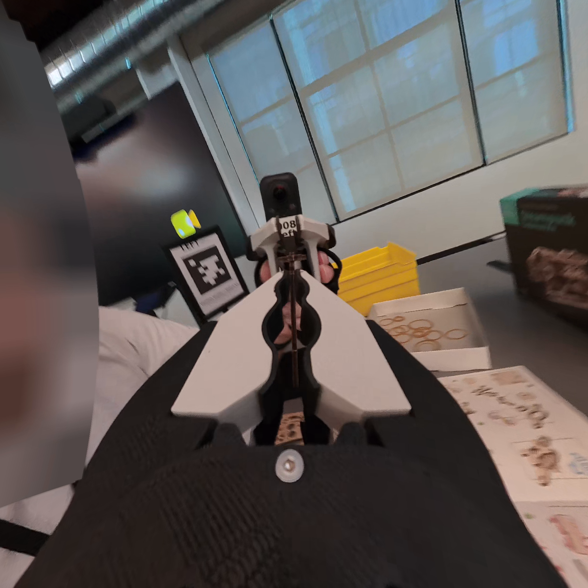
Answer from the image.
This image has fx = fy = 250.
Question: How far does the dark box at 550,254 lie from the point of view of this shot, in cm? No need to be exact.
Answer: 32 cm

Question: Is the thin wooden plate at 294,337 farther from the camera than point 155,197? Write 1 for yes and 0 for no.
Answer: 0

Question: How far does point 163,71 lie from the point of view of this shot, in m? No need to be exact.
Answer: 2.34 m

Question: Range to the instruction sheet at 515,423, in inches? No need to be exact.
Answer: 9 in

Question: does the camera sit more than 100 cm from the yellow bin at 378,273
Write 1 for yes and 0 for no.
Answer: 0

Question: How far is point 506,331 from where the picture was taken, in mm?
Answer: 365 mm

